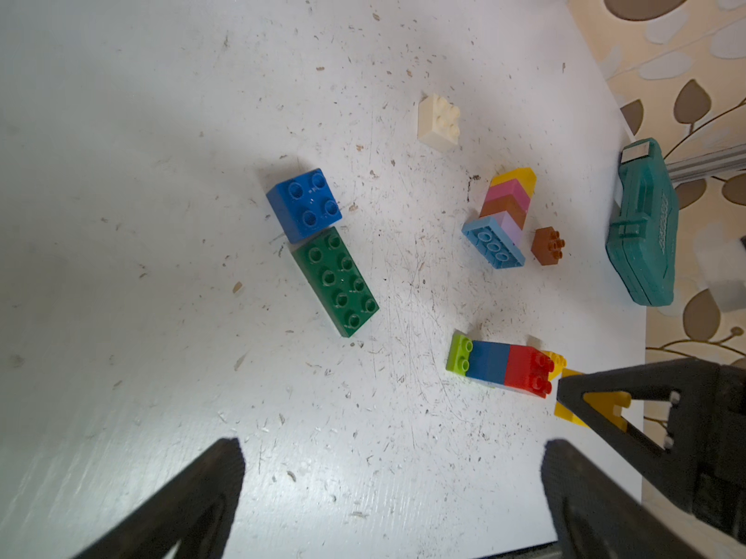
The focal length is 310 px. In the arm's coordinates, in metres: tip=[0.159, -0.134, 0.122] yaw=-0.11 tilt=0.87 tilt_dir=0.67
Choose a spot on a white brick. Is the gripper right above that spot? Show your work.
White brick: at (439, 121)
Spot straight below the gripper: (268, 387)
Offset right in the image ≈ 0.122 m
Offset up in the image ≈ 0.187 m
Image right, in the arm's axes = (cos(yaw), sin(yaw)) = (cos(-0.11), sin(-0.11)) = (0.994, -0.110)
Image up, in the arm's axes = (-sin(yaw), cos(yaw)) = (0.110, 0.994)
Move = offset right × image right + offset up × image up = 0.122 × (0.994, -0.110) + 0.187 × (0.110, 0.994) = (0.142, 0.172) m
Goal = tip + move = (0.159, -0.134) + (0.142, 0.172) = (0.301, 0.038) m
Length of the move = √(0.142² + 0.172²) = 0.223 m
Lined up (within 0.02 m)? 0.223 ≥ 0.02, so no
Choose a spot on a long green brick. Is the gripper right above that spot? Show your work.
Long green brick: at (336, 283)
Spot straight below the gripper: (268, 387)
Offset right in the image ≈ 0.038 m
Offset up in the image ≈ 0.059 m
Image right, in the arm's axes = (cos(yaw), sin(yaw)) = (cos(-0.11), sin(-0.11)) = (0.994, -0.110)
Image up, in the arm's axes = (-sin(yaw), cos(yaw)) = (0.110, 0.994)
Move = offset right × image right + offset up × image up = 0.038 × (0.994, -0.110) + 0.059 × (0.110, 0.994) = (0.044, 0.054) m
Goal = tip + move = (0.159, -0.134) + (0.044, 0.054) = (0.203, -0.080) m
Length of the move = √(0.044² + 0.054²) = 0.070 m
Lined up (within 0.02 m)? 0.070 ≥ 0.02, so no
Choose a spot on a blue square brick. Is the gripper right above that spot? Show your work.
Blue square brick: at (305, 203)
Spot straight below the gripper: (268, 387)
Offset right in the image ≈ 0.011 m
Offset up in the image ≈ 0.101 m
Image right, in the arm's axes = (cos(yaw), sin(yaw)) = (cos(-0.11), sin(-0.11)) = (0.994, -0.110)
Image up, in the arm's axes = (-sin(yaw), cos(yaw)) = (0.110, 0.994)
Move = offset right × image right + offset up × image up = 0.011 × (0.994, -0.110) + 0.101 × (0.110, 0.994) = (0.022, 0.099) m
Goal = tip + move = (0.159, -0.134) + (0.022, 0.099) = (0.181, -0.035) m
Length of the move = √(0.022² + 0.099²) = 0.101 m
Lined up (within 0.02 m)? 0.101 ≥ 0.02, so no
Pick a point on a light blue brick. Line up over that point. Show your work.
Light blue brick: at (494, 243)
Spot straight below the gripper: (268, 387)
Offset right in the image ≈ 0.196 m
Offset up in the image ≈ 0.100 m
Image right, in the arm's axes = (cos(yaw), sin(yaw)) = (cos(-0.11), sin(-0.11)) = (0.994, -0.110)
Image up, in the arm's axes = (-sin(yaw), cos(yaw)) = (0.110, 0.994)
Move = offset right × image right + offset up × image up = 0.196 × (0.994, -0.110) + 0.100 × (0.110, 0.994) = (0.206, 0.078) m
Goal = tip + move = (0.159, -0.134) + (0.206, 0.078) = (0.365, -0.056) m
Length of the move = √(0.206² + 0.078²) = 0.220 m
Already lined up (within 0.02 m)? 0.220 ≥ 0.02, so no
